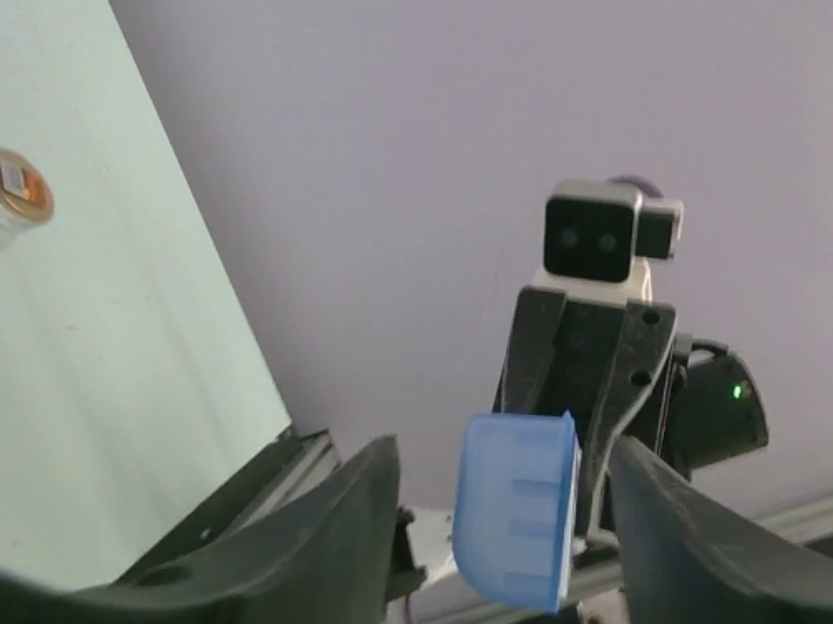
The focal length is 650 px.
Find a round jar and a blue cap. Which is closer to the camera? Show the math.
Round jar: at (9, 201), depth ≈ 31.1 cm
Blue cap: at (520, 513), depth ≈ 12.9 cm
Compare the depths: 12.9 < 31.1
Closer to the camera: blue cap
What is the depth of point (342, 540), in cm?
10.2
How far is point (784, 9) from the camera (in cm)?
71.3
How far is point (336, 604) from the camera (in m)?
0.10
